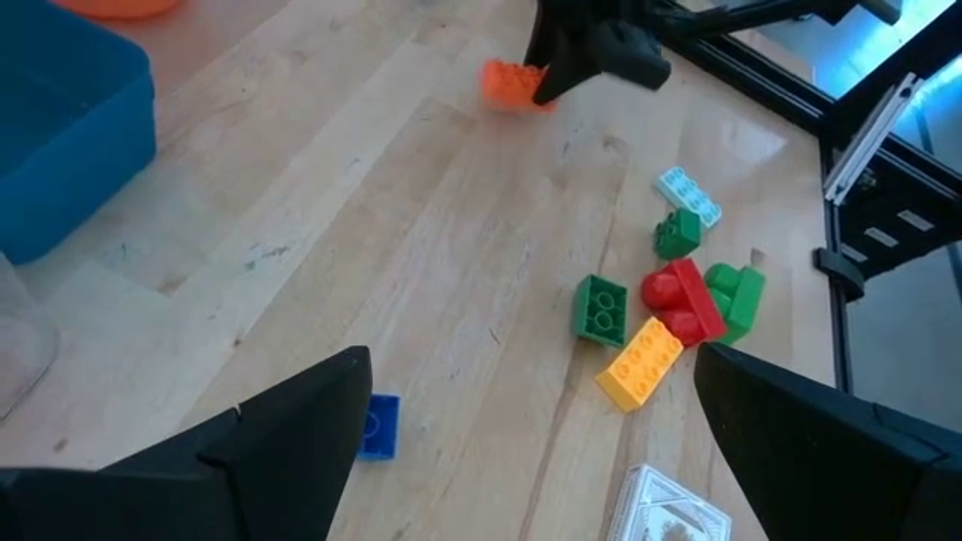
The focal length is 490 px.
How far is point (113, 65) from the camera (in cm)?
26.6
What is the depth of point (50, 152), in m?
0.222
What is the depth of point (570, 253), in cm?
37.9
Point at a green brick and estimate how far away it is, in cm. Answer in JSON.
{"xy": [603, 295], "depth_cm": 34.2}
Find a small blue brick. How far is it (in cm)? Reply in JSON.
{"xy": [379, 448], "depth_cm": 24.7}
